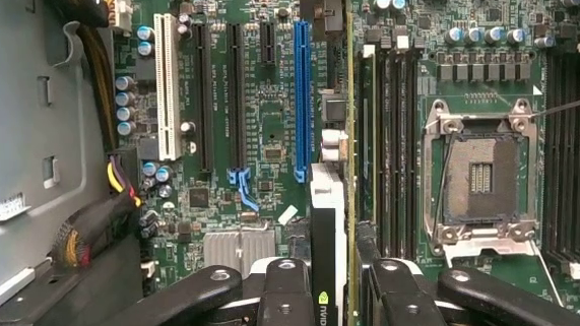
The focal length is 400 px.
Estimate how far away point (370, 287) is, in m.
0.104
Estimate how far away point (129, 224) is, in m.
0.226
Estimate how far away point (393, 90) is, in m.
0.252
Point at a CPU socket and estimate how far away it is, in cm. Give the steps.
Position in the image: (482, 206)
Edges: (479, 114), (481, 253)
Apparent size = √((481 − 479)² + (253 − 114)²) = 139 px
Actual size ≈ 8.8 cm
Depth = focal length × actual size / apparent size = 400 × 8.8 / 139 = 25.3 cm
